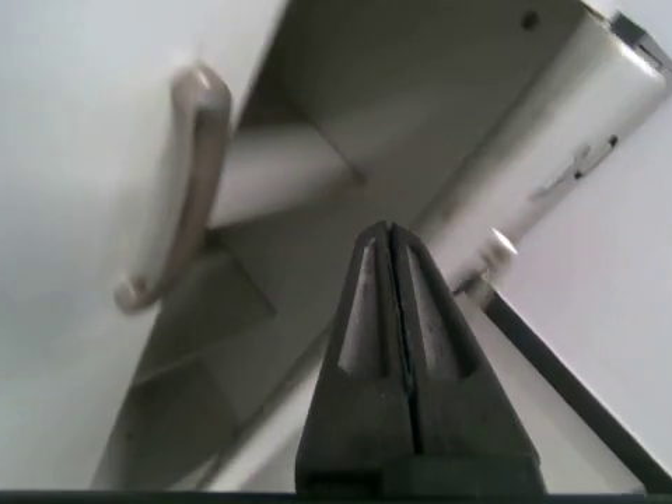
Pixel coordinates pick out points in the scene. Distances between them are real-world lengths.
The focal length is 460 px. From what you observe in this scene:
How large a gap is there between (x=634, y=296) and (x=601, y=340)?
4.99 inches

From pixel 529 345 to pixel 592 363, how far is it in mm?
140

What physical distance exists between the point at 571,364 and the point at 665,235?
0.355 meters

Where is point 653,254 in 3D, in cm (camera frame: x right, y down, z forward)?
(62.9, 0.4, 87.8)

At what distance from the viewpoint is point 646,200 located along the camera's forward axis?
2.840ft

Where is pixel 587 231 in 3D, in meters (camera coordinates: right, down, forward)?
(0.532, -0.043, 0.945)

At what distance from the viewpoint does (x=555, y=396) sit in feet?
3.505

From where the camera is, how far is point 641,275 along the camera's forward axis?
0.899 meters

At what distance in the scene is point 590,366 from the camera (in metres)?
1.008

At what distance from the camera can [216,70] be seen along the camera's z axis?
14.4 centimetres

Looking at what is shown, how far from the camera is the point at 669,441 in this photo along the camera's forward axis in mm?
927

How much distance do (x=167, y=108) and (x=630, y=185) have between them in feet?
3.190

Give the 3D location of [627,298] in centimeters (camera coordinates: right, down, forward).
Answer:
(61.0, 9.8, 92.5)

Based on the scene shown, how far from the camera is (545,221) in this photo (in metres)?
0.990

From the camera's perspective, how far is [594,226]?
0.935 metres

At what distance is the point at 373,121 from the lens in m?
0.389

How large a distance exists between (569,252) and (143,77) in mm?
1022
